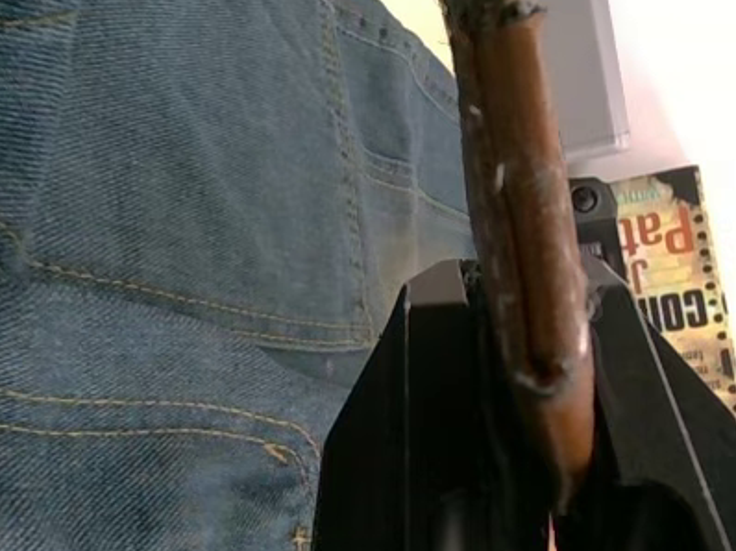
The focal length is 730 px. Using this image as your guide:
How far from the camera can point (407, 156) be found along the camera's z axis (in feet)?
1.245

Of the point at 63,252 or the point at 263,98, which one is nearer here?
the point at 63,252

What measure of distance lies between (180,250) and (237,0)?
0.336 ft

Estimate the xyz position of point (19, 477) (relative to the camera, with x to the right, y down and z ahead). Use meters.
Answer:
(-0.058, 0.034, 0.125)

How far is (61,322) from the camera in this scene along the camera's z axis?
14.2 centimetres

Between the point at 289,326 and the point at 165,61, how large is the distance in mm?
84

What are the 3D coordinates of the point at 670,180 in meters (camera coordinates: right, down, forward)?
(0.276, -0.087, 0.638)

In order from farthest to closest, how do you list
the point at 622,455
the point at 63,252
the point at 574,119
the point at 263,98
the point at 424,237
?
the point at 574,119
the point at 424,237
the point at 263,98
the point at 63,252
the point at 622,455

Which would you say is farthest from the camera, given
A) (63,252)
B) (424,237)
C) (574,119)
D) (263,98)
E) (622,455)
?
(574,119)

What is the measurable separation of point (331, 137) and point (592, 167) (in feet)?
1.461

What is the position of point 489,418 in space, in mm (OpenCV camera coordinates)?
(11, 13, 63)

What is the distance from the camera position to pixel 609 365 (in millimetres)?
66

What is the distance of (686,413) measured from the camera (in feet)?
0.206

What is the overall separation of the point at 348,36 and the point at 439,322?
0.284m

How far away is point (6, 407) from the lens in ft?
0.415

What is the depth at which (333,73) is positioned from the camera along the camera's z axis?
1.020 ft

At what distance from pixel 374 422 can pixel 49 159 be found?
11.5cm

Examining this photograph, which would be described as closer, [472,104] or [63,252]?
[472,104]

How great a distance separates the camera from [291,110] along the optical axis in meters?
0.267

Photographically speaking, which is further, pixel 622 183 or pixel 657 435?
pixel 622 183

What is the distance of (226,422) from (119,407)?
0.032 metres

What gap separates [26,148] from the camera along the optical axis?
0.147 m

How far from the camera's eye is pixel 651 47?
0.678 meters
